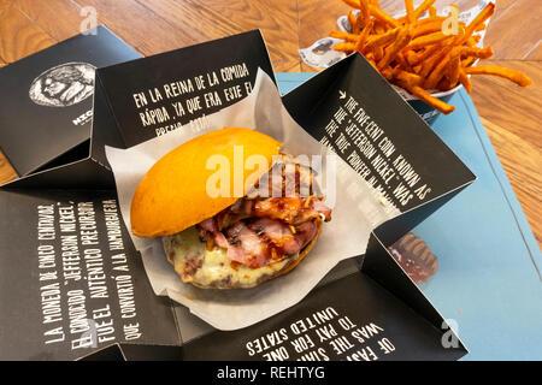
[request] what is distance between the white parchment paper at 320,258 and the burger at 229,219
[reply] 2.6 inches
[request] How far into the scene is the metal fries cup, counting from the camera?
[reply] 16.7 inches
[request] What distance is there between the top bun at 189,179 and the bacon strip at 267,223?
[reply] 2.3 inches
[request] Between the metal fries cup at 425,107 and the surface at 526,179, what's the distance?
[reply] 4.1 inches
